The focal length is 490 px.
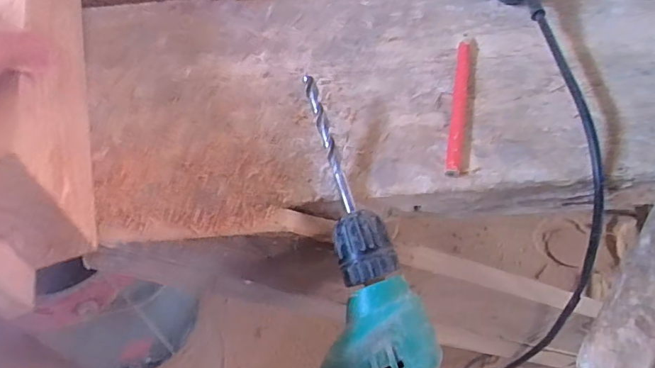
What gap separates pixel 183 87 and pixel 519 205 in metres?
0.306

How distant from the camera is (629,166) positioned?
0.356 metres

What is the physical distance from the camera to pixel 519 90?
0.416 meters

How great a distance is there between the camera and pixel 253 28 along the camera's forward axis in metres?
0.508

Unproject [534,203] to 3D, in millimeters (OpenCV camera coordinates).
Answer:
(157, 15, 371)

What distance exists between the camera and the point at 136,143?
0.407m

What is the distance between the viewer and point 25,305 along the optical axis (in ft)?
1.002

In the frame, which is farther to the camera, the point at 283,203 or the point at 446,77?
the point at 446,77

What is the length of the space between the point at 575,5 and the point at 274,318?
0.797m

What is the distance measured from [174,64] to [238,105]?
94 millimetres

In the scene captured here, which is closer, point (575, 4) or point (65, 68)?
point (65, 68)

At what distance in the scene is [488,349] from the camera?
1.761 feet

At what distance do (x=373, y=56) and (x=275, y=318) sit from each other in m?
0.716

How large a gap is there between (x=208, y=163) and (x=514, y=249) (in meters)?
0.876

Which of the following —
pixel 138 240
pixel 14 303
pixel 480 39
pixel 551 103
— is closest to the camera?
pixel 14 303

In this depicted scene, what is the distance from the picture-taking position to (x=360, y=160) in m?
0.379

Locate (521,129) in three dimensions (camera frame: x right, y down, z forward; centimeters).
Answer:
(15.3, -4.3, 38.6)

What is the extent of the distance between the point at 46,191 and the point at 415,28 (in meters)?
0.353

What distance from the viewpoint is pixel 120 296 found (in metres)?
0.768

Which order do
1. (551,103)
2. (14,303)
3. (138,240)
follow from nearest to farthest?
(14,303)
(138,240)
(551,103)

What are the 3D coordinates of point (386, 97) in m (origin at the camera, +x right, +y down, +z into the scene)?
(0.051, -0.074, 0.422)

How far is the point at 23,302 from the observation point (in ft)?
1.002
